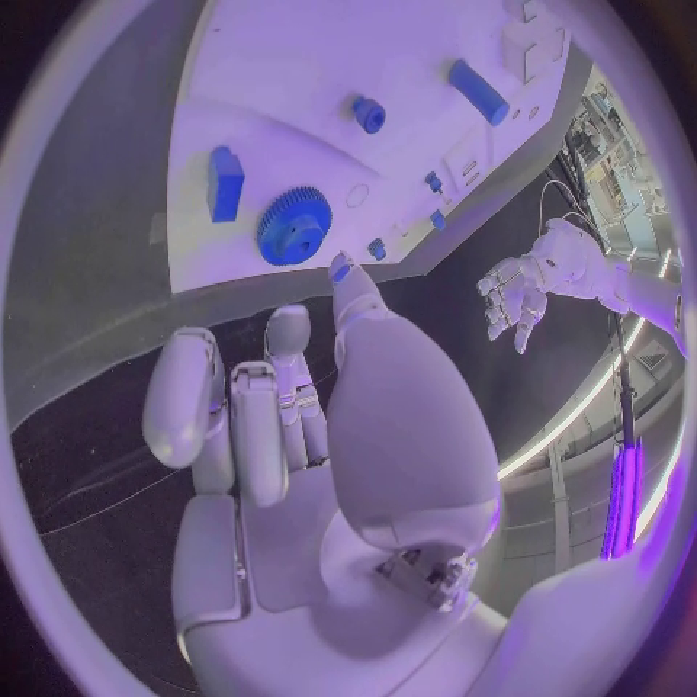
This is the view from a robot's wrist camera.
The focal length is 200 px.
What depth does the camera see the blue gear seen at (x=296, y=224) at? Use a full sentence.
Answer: The blue gear seen at (x=296, y=224) is at a depth of 12cm.
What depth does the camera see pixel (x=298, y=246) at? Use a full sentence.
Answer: Pixel (x=298, y=246) is at a depth of 13cm.
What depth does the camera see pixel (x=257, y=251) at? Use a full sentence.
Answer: Pixel (x=257, y=251) is at a depth of 14cm.
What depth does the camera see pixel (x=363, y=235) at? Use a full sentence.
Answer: Pixel (x=363, y=235) is at a depth of 22cm.
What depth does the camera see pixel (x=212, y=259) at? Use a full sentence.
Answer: Pixel (x=212, y=259) is at a depth of 12cm.
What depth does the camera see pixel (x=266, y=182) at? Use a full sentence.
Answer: Pixel (x=266, y=182) is at a depth of 10cm.
